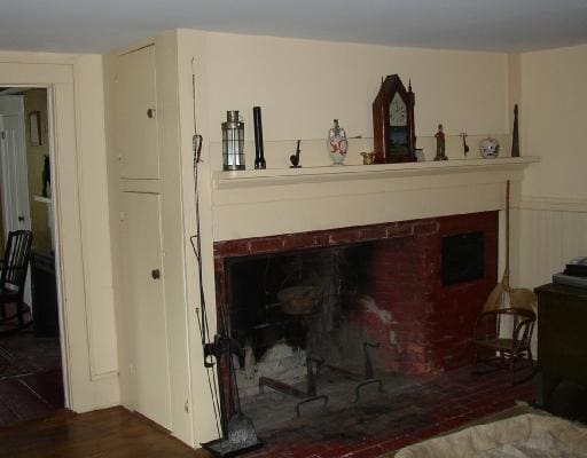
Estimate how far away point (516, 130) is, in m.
5.125
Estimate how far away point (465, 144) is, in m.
4.898
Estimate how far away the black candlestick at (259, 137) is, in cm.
384.2
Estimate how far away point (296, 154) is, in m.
4.004
